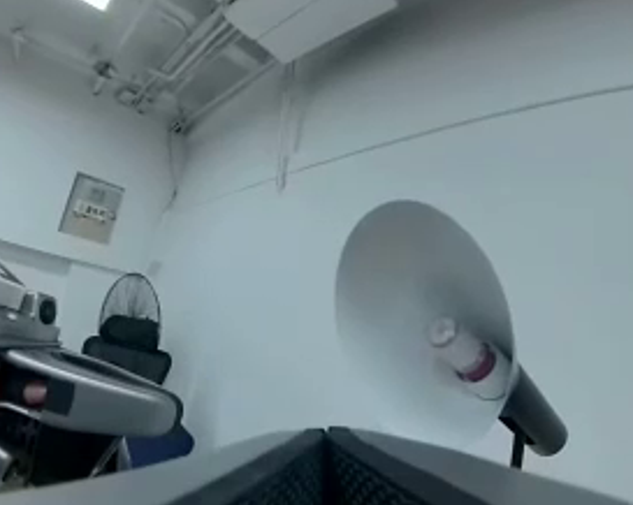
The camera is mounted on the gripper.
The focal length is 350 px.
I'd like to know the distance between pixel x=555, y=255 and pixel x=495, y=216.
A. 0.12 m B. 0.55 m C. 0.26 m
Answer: C.
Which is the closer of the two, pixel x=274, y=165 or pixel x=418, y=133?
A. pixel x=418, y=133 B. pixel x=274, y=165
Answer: A.
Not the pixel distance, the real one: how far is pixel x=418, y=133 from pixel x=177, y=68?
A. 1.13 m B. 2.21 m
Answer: B.
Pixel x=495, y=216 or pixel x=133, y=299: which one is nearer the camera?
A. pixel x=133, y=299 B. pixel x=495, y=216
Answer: B.
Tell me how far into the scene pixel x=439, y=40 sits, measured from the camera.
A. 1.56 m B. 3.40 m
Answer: A.
